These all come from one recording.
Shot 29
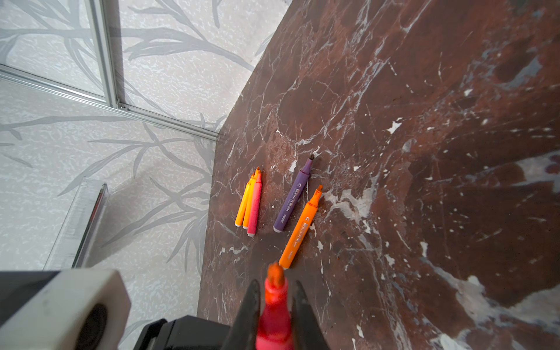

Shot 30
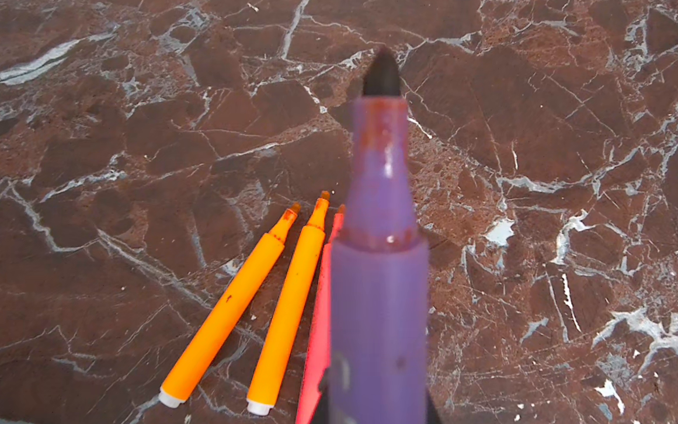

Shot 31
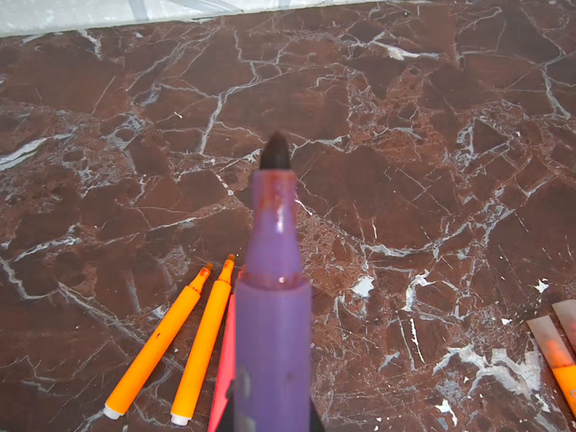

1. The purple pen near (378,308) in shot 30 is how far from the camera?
5.5 centimeters or so.
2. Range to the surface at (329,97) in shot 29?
It's 27.0 centimeters away.
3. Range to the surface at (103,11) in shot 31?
It's about 41.2 centimeters away.
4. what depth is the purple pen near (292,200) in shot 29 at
Somewhere near 28.4 centimeters.
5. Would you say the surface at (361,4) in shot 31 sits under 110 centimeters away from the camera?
yep
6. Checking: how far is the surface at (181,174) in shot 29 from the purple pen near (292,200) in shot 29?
Somewhere around 67.2 centimeters.
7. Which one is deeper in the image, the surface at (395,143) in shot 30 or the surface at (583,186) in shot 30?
The surface at (583,186) in shot 30 is further.
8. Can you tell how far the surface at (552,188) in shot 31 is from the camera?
Roughly 32.6 centimeters.
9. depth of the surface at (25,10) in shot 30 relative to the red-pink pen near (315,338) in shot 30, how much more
Roughly 11.6 centimeters farther from the camera.
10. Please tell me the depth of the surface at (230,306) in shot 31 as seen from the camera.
The surface at (230,306) in shot 31 sits about 24.5 centimeters away.
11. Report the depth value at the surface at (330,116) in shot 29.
Approximately 26.1 centimeters.
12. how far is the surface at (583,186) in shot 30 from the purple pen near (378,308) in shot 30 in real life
Somewhere around 25.7 centimeters.
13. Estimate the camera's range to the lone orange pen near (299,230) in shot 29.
Around 25.4 centimeters.
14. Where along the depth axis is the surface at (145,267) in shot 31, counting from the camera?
25.9 centimeters.
